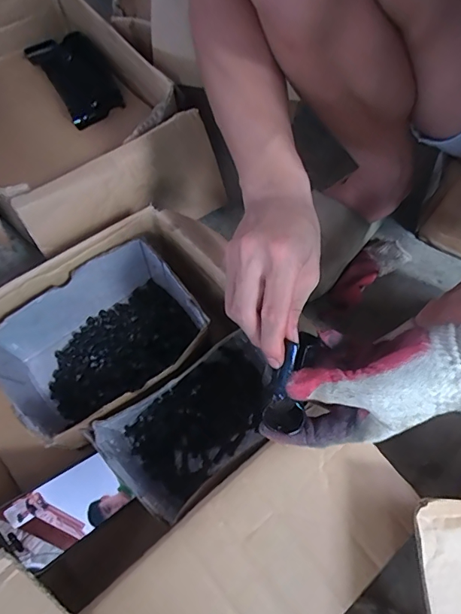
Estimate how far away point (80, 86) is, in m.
0.65
